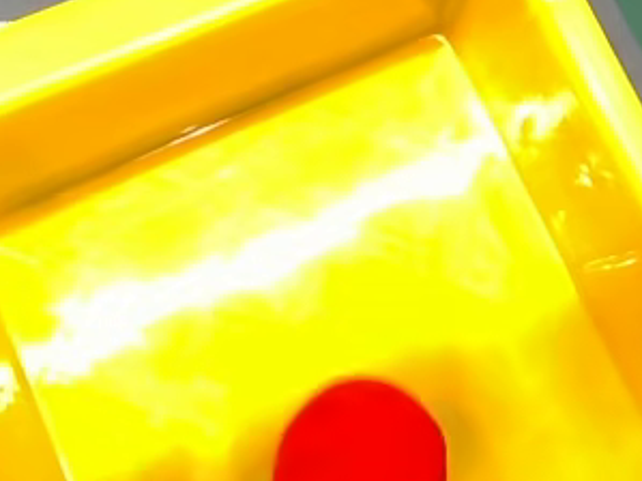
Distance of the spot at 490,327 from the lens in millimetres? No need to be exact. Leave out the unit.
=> 195
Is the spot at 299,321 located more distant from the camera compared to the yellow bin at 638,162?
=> yep
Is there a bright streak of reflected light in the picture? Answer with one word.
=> Yes
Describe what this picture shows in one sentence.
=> A rounded red object, cut off by the bottom edge of the picture, is seen against the inside of a shiny yellow bin.
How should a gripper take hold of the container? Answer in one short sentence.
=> Grip it by one of its raised side walls and keep it level while lifting.
